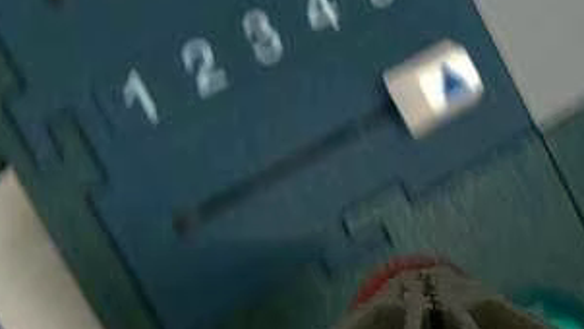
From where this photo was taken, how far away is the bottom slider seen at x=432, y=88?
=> 0.196 m
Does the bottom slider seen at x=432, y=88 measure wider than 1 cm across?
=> Yes
